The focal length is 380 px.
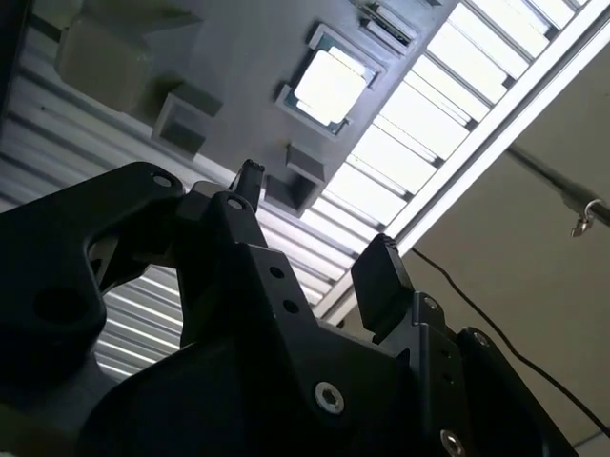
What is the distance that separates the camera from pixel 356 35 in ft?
0.875

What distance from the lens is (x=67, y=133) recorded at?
1.007ft

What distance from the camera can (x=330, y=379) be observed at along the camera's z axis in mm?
66

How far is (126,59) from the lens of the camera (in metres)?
0.148

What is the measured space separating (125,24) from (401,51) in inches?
7.59

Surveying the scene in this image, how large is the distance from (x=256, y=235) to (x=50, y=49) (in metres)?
0.280

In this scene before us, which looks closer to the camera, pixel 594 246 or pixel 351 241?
pixel 351 241

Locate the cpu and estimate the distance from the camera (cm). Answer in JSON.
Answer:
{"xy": [330, 89], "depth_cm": 27.3}

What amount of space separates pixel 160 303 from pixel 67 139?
18.8 cm

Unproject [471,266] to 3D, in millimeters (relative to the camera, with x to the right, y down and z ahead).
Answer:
(600, 138, 1349)

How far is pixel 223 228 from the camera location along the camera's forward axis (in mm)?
97

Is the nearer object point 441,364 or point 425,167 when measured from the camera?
point 441,364

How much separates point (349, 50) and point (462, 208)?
107.1 cm

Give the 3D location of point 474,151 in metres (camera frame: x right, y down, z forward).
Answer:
(0.148, -0.066, 0.326)

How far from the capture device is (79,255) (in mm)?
69

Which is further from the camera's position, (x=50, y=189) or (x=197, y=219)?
(x=50, y=189)

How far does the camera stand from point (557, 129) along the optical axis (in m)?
1.145

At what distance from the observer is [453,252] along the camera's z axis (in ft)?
4.324
